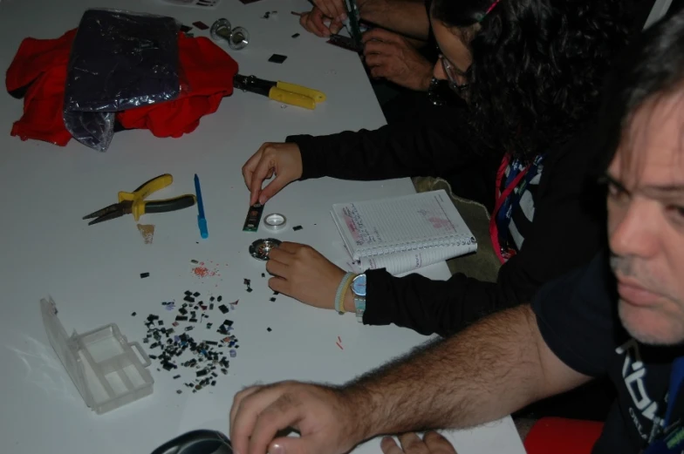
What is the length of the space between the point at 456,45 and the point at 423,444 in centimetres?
74

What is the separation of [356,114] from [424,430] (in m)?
0.83

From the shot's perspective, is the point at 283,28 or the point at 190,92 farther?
the point at 283,28

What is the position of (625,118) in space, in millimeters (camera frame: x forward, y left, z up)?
(833, -341, 131)

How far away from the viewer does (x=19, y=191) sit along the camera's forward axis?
4.50ft

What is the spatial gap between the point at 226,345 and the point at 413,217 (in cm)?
45

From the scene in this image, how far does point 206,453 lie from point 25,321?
0.43 meters

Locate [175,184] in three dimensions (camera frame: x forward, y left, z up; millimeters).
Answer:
(1408, 338, 87)

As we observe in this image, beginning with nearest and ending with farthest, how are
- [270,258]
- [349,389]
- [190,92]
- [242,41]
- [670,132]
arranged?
1. [670,132]
2. [349,389]
3. [270,258]
4. [190,92]
5. [242,41]

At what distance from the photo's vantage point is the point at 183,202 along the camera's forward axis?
135cm

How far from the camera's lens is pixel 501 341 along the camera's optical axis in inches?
45.9

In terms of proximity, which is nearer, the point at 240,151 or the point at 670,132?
the point at 670,132

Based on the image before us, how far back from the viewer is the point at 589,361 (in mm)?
1111

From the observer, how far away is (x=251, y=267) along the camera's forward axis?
1.26 m

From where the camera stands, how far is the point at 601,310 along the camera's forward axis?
108cm

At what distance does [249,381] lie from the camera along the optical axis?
107cm

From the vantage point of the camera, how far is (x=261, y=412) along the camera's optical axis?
95cm

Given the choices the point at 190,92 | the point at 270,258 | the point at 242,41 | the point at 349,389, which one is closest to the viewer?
the point at 349,389

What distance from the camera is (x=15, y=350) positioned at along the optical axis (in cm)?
110

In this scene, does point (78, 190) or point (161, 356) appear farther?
point (78, 190)

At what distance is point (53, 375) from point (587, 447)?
3.08 ft

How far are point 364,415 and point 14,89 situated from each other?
3.58 ft

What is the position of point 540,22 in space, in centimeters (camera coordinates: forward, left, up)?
(118, -34, 35)
